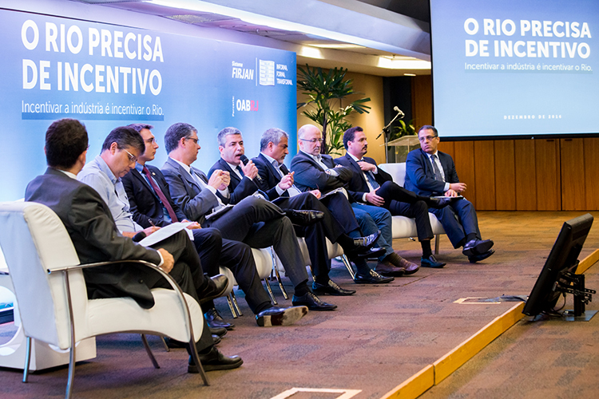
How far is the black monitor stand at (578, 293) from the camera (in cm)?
407.4
